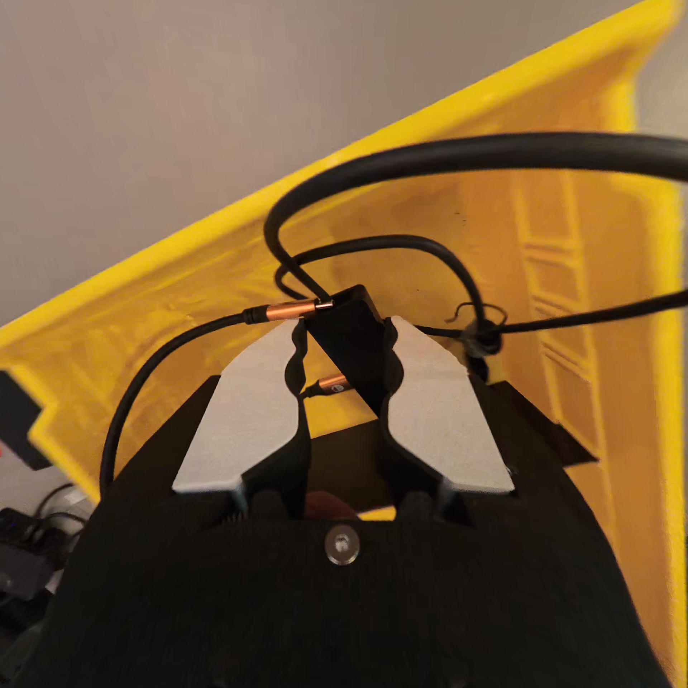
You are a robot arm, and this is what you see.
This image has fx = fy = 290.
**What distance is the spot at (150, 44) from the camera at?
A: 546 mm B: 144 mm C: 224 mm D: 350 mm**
B

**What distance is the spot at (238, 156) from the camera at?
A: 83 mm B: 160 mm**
B

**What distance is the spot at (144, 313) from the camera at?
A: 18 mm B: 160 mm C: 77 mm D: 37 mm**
B

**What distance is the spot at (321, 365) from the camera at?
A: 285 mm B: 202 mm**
B

